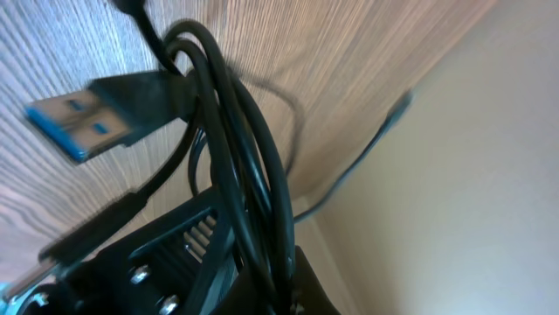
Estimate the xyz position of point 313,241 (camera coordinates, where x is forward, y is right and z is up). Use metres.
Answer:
(1.001, 0.116, -0.292)

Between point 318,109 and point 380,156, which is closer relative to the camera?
point 318,109

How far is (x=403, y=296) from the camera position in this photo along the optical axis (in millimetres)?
756

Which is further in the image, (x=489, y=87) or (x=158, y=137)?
(x=489, y=87)

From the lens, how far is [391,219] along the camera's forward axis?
700 millimetres

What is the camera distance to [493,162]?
45.6 centimetres

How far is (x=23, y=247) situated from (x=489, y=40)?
2.517ft

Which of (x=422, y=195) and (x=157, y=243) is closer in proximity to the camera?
(x=157, y=243)

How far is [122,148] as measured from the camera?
31.8 cm

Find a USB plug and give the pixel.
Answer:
(79, 114)

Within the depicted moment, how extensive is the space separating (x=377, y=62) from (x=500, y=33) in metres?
0.18

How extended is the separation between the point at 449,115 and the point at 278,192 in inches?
20.20

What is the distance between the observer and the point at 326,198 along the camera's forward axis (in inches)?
36.47

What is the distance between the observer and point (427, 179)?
1.882 feet

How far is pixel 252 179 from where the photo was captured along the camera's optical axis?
0.08 metres

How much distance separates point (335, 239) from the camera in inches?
37.59

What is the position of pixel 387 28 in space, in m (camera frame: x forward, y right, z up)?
(0.325, 0.124, 0.150)

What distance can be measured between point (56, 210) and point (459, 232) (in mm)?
679
